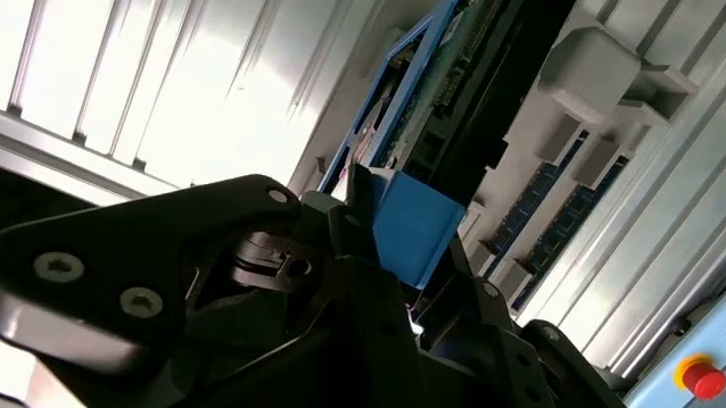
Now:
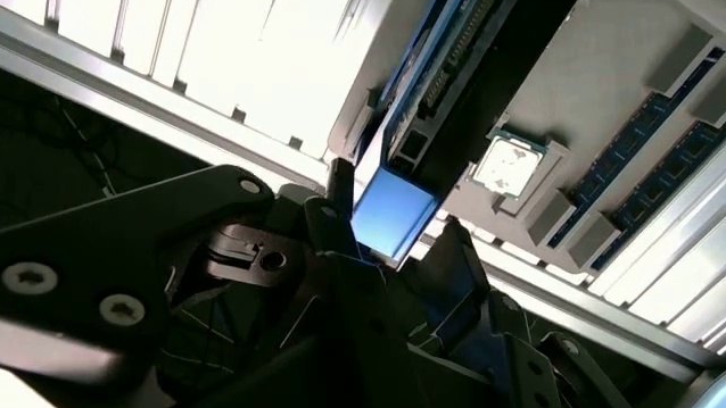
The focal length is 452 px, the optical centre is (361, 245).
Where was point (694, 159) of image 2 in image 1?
[579, 215]
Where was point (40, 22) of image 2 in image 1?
[4, 108]
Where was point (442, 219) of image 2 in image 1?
hidden
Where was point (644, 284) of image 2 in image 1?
[557, 319]
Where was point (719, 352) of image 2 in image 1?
[623, 375]
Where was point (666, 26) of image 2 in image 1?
[545, 114]
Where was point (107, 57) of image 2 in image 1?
[69, 139]
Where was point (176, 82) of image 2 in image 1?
[136, 160]
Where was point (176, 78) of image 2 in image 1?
[136, 157]
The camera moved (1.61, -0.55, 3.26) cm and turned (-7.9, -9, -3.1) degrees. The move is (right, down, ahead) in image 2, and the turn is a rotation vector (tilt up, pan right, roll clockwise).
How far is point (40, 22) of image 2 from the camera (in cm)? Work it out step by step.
In image 1: (4, 108)
Lens distortion: small
Without the rotation = (4, 108) rotated by (7.9, 9, 3.1) degrees = (101, 38)
Shift in x = 101 - 40 = 61 px
Pixels from centre = 101 - 361 = -260 px
Depth = (focal length * move right - pixels from centre * move ahead) / shift = (452 * 1.61 - (-260) * 3.26) / 61 = (727.72 - (-847.6)) / 61 = 1575.32 / 61 = 25.8 cm
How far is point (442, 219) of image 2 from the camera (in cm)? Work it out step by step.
In image 1: hidden, so can't triangulate
Depth ~ 31.9 cm
